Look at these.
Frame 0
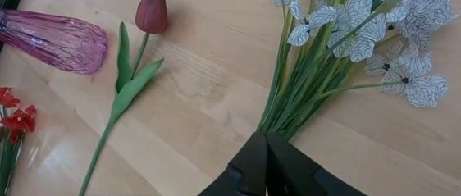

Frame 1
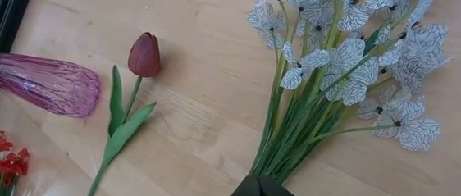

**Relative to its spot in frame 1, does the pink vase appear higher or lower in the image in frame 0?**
higher

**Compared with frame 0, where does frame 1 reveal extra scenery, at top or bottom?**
top

